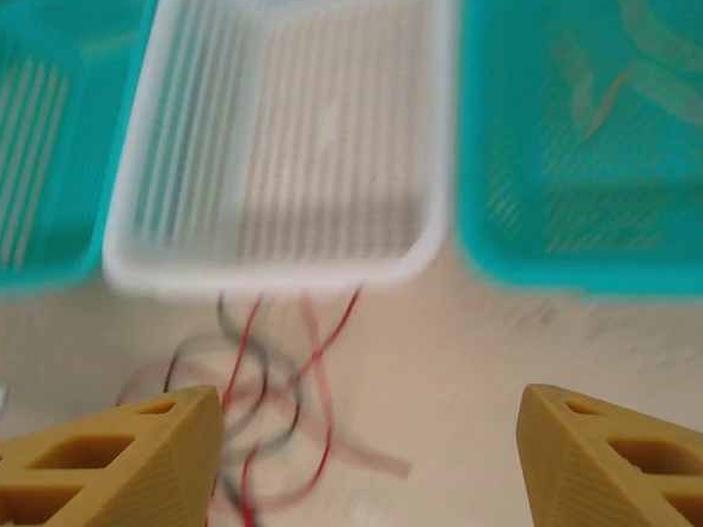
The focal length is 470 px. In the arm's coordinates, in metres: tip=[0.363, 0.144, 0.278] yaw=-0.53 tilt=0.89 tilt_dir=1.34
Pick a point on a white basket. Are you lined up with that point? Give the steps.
White basket: pixel (286, 161)
Spot straight below the gripper: (503, 415)
Error right in the picture ≈ -0.175 m
Error up in the picture ≈ 0.224 m
Picture right, in the arm's axes = (cos(yaw), sin(yaw)) = (cos(-0.53), sin(-0.53)) = (0.863, -0.506)
Picture up, in the arm's axes = (-sin(yaw), cos(yaw)) = (0.506, 0.863)
Move = error right * picture right + error up * picture up = -0.175 * (0.863, -0.506) + 0.224 * (0.506, 0.863) = (-0.038, 0.282) m
Target = tip + move = (0.363, 0.144) + (-0.038, 0.282) = (0.325, 0.426) m
Distance to move = sqrt((-0.038)^2 + 0.282^2) = 0.285 m
Lined up (within 0.02 m)? 0.285 >= 0.02, so no
